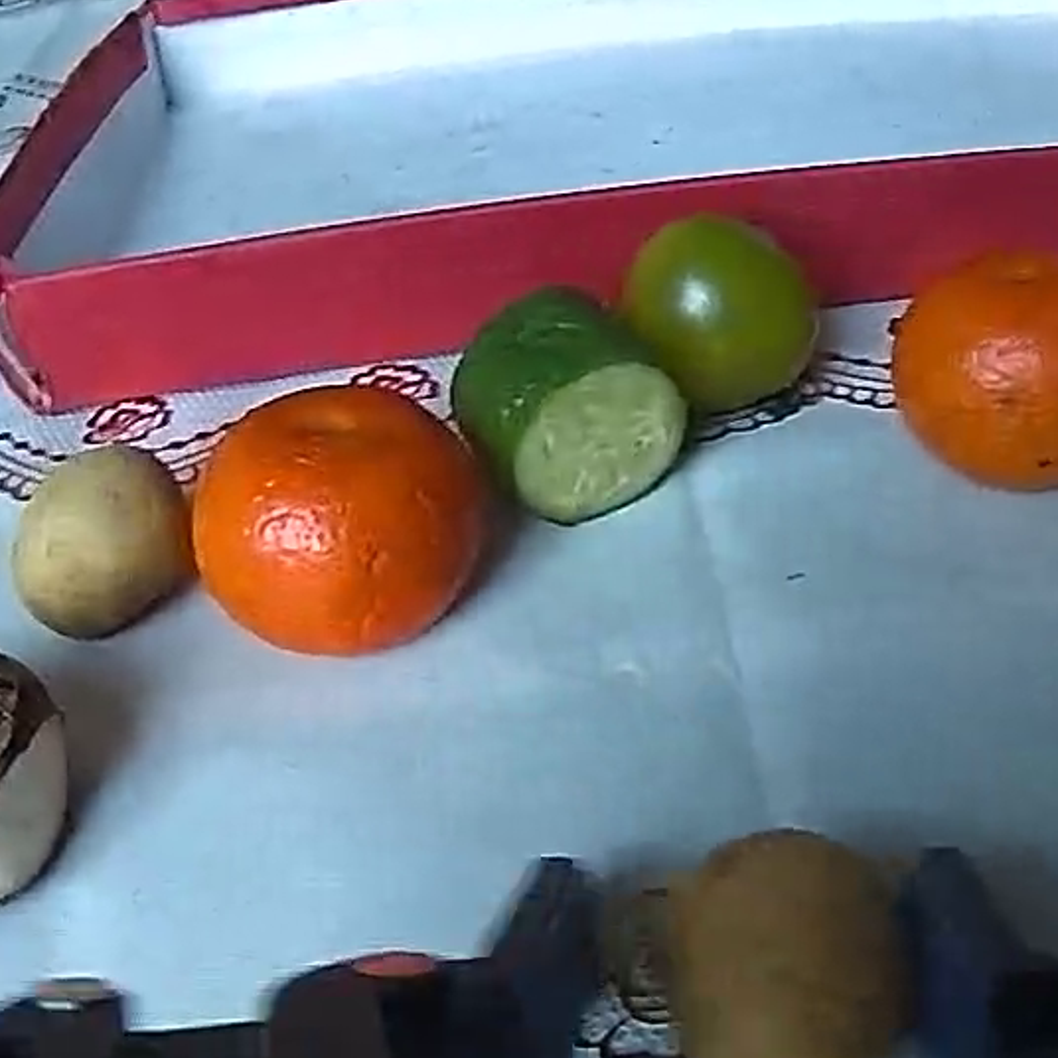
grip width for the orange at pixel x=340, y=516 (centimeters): 4.3
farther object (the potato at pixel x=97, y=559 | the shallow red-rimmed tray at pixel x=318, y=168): shallow red-rimmed tray
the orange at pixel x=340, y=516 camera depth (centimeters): 20.0
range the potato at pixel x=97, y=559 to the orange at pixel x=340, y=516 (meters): 0.043
